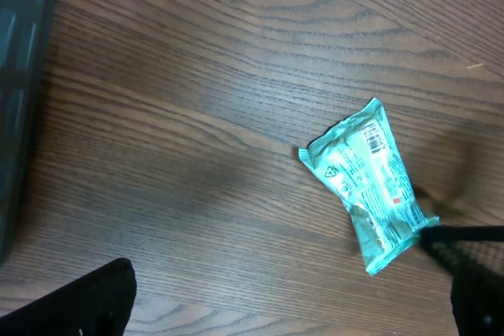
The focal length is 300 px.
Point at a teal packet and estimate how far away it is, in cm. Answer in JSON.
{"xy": [353, 159], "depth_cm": 25.8}
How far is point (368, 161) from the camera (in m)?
0.260
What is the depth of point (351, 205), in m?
0.269
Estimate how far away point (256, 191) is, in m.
0.253
